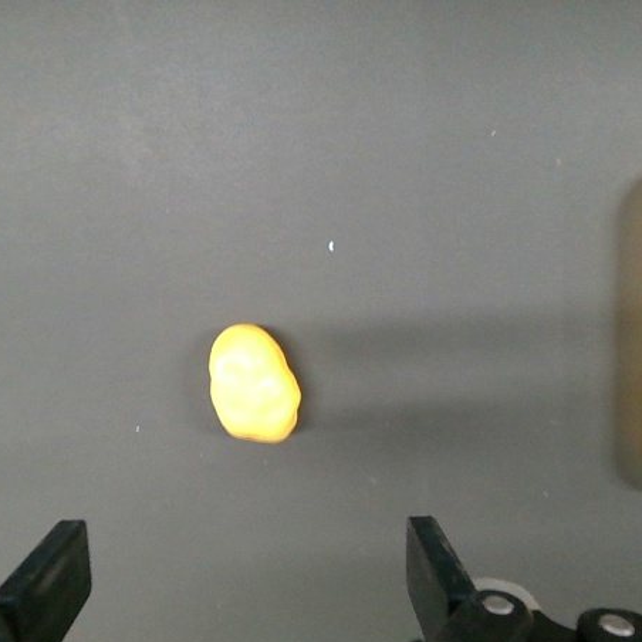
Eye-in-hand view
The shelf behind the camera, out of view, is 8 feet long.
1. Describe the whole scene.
A lumpy, rounded yellow object that looks like a potato or a piece of toy food lies on a plain grey surface with a few small white specks. Two black gripper fingers reach in from the bottom corners, spread apart. Part of a brownish object with rounded edges shows at the right edge.
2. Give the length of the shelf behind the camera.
8 feet
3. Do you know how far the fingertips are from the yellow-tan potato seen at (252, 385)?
about 24.4 cm
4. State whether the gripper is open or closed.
It is open.
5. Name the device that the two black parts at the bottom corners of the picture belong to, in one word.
Gripper
